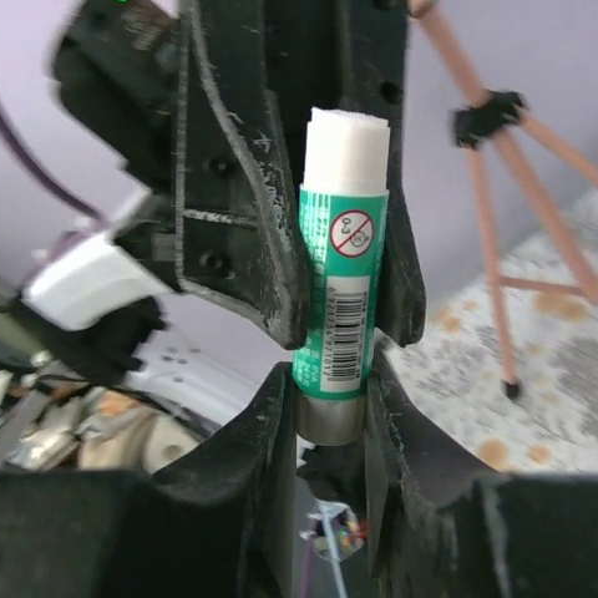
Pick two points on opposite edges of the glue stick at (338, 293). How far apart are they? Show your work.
Real size: about 7.5 cm
Opposite edges: (330, 445), (348, 112)
Apparent size = sqrt((348 - 330)^2 + (445 - 112)^2) = 333 px
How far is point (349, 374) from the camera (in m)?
0.12
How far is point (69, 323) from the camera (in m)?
0.45
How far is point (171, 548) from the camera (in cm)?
3.8
